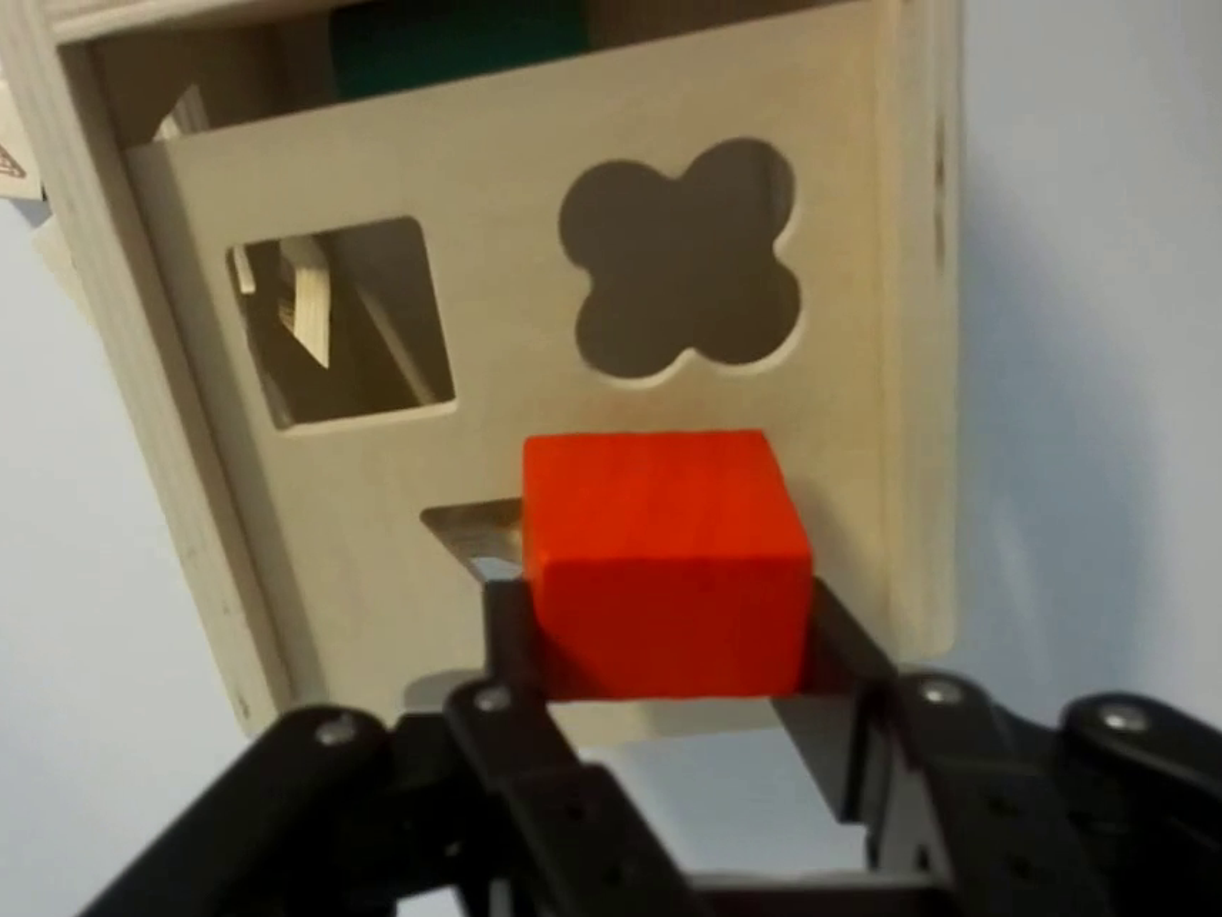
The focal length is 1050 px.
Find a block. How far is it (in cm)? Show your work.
Position in the image: (665, 536)
Edges: (525, 568), (812, 563)
Apparent span = sqrt((812 - 525)^2 + (568 - 563)^2) = 287 px
Actual span: about 4.2 cm
Distance = focal length * actual span / apparent span = 1050 * 4.2 / 287 = 15.4 cm
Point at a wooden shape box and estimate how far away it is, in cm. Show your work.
Position in the image: (626, 233)
Edges: (113, 365), (956, 365)
Apparent span = 956 - 113 = 843 px
Actual span: about 13.9 cm
Distance = focal length * actual span / apparent span = 1050 * 13.9 / 843 = 17.3 cm
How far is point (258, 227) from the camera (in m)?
0.178
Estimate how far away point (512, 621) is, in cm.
14.9
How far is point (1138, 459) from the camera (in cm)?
31.7
